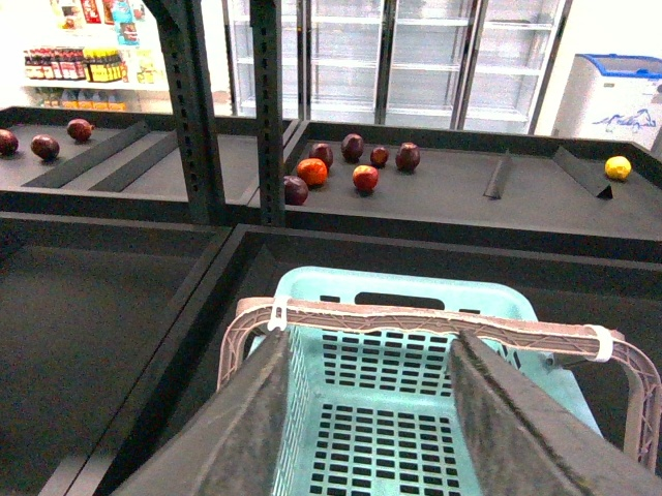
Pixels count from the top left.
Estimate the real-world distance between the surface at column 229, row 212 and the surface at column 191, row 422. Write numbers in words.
thirty-five inches
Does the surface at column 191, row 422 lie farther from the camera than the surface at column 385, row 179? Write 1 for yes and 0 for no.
0
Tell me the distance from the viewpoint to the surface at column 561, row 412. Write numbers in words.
three inches
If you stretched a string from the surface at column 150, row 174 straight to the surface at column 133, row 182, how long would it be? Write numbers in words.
three inches
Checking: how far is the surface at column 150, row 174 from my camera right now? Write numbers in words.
fifty-one inches
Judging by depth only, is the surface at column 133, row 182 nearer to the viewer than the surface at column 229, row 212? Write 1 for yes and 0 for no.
0
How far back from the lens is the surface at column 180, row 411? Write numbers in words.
twenty-one inches
